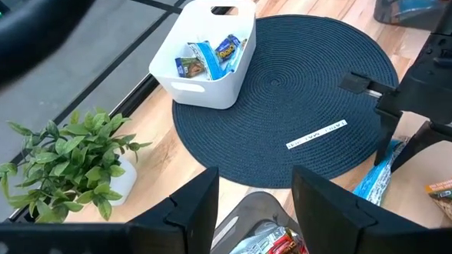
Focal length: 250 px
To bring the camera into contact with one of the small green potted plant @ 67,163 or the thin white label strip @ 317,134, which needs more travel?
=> The thin white label strip
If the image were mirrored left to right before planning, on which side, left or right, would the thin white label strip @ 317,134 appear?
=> Left
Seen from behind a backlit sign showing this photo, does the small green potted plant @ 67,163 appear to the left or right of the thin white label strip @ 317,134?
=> Right
